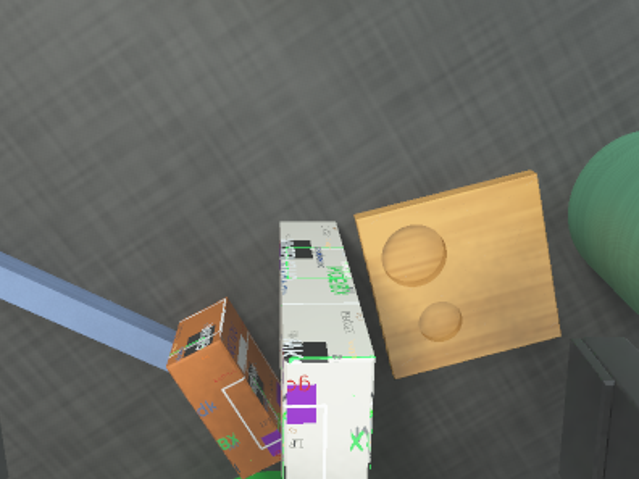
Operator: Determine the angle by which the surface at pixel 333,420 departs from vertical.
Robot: about 90°
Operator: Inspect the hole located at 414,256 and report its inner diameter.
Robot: about 2.7 cm
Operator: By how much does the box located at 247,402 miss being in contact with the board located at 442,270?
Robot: about 4.7 cm
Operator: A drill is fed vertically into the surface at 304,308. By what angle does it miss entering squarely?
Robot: about 90°
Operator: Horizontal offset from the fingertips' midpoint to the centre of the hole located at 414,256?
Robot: about 6.6 cm
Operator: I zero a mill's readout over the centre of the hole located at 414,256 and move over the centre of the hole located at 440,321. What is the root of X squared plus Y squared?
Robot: about 3.3 cm
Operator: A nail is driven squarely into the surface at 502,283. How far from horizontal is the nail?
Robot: about 90°
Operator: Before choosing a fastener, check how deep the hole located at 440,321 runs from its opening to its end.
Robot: about 0.4 cm
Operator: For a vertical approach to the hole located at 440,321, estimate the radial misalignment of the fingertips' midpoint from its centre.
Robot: about 9.5 cm
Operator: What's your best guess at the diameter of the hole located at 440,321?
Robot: about 1.9 cm
